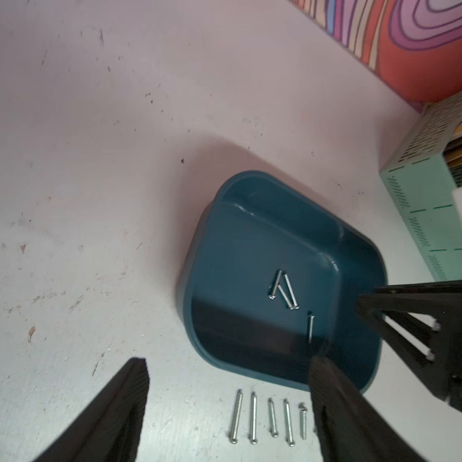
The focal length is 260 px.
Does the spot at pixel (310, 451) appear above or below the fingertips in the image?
Below.

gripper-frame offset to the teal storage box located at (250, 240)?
2.9 centimeters to the right / 6.0 centimeters down / 20.1 centimeters forward.

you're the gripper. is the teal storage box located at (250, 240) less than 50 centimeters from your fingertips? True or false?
True.

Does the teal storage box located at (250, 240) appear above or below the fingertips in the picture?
Above.

